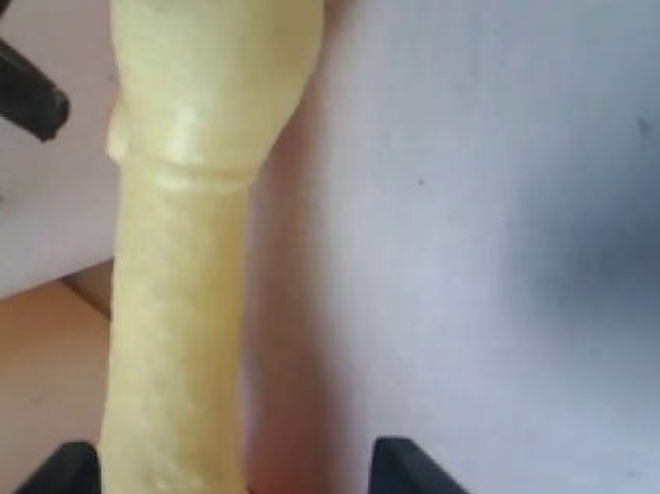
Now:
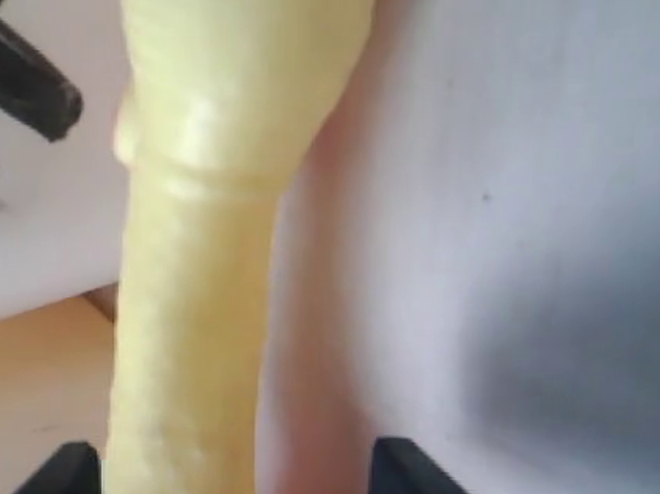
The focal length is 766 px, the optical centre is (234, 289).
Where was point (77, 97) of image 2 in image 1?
[65, 101]
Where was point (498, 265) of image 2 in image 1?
[432, 235]
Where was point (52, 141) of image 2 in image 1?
[43, 140]
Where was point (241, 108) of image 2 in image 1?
[218, 113]
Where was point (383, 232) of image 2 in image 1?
[337, 211]
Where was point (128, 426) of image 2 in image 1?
[127, 385]
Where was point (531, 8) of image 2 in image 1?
[450, 28]
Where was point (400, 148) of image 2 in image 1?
[349, 140]
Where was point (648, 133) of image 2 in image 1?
[541, 128]
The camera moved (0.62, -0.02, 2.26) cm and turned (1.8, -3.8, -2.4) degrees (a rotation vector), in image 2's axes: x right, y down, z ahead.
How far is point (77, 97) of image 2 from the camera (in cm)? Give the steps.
In image 1: (65, 101)
Lens distortion: small
Corrected for the turn = (65, 101) rotated by (-1.8, 3.8, 2.4) degrees = (126, 123)
Disparity in x = 126 - 77 = 49 px
Pixels from centre = 126 - 234 = -108 px
Depth = (focal length * move right - pixels from centre * move ahead) / disparity = (766 * 0.62 - (-108) * 2.26) / 49 = (474.92 - (-244.08)) / 49 = 719 / 49 = 14.7 cm
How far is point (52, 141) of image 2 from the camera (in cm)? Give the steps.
In image 1: (43, 140)
Lens distortion: small
Corrected for the turn = (43, 140) rotated by (-1.8, 3.8, 2.4) degrees = (103, 160)
Disparity in x = 103 - 52 = 51 px
Pixels from centre = 103 - 234 = -131 px
Depth = (focal length * move right - pixels from centre * move ahead) / disparity = (766 * 0.62 - (-131) * 2.26) / 51 = (474.92 - (-296.06)) / 51 = 770.98 / 51 = 15.1 cm
